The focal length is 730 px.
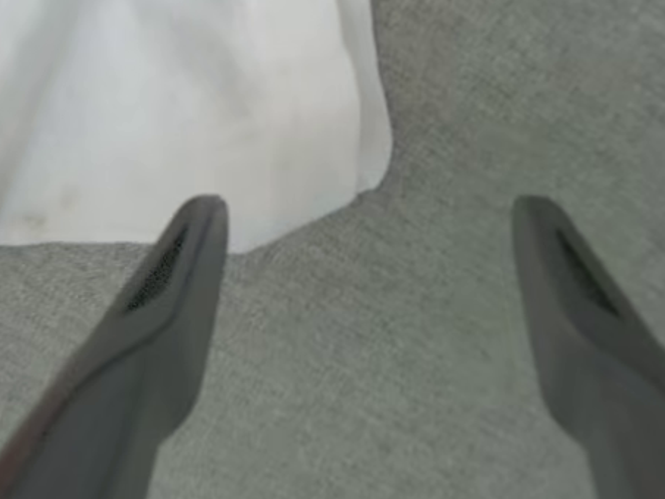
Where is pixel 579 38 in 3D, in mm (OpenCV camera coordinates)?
(51, -43, 142)

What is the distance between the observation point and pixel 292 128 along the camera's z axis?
14.7 centimetres

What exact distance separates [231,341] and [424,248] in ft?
0.161

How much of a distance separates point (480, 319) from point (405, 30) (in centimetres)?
6.8

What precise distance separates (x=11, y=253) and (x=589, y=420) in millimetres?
129

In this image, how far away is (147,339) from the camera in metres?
0.084

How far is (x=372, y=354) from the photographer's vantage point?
16.9 centimetres

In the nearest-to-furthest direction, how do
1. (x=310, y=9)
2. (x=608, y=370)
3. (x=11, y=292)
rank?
1. (x=608, y=370)
2. (x=310, y=9)
3. (x=11, y=292)

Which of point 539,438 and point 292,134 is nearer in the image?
point 292,134

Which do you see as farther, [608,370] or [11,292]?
[11,292]

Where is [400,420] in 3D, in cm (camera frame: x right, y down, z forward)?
(1.6, 4.1, 17.7)

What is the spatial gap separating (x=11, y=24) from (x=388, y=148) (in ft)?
0.259

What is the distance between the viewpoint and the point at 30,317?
166 mm

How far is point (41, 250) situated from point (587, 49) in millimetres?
125

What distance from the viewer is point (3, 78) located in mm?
141

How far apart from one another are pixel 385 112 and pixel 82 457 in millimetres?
95

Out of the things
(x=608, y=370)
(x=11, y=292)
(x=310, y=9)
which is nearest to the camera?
(x=608, y=370)

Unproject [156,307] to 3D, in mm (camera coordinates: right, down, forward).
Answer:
(-21, 7, 89)

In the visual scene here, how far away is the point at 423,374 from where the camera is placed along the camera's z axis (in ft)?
0.564

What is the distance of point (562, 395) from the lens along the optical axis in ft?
0.287

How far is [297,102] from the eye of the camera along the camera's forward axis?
0.476 ft

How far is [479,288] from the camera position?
0.163 m
